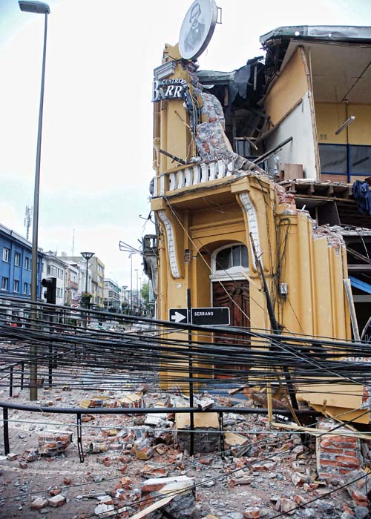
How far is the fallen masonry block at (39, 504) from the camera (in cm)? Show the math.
Edge pixels: (30, 503), (47, 503)
Real size ≈ 20.1 cm
Apparent size = 47 − 30 = 17 px
Focal length ≈ 400 px
Depth = focal length × real size / apparent size = 400 × 20.1 / 17 = 472.9 cm
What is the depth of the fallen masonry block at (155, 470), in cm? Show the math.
Edge pixels: (139, 471), (167, 471)
Real size ≈ 41.0 cm
Apparent size = 167 − 139 = 28 px
Depth = focal length × real size / apparent size = 400 × 41.0 / 28 = 585.7 cm
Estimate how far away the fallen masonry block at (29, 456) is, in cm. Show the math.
Edge pixels: (21, 455), (38, 455)
Real size ≈ 25.9 cm
Apparent size = 38 − 21 = 17 px
Depth = focal length × real size / apparent size = 400 × 25.9 / 17 = 609.4 cm
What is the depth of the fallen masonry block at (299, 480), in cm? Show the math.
Edge pixels: (291, 479), (307, 479)
Real size ≈ 22.5 cm
Apparent size = 307 − 291 = 16 px
Depth = focal length × real size / apparent size = 400 × 22.5 / 16 = 562.5 cm
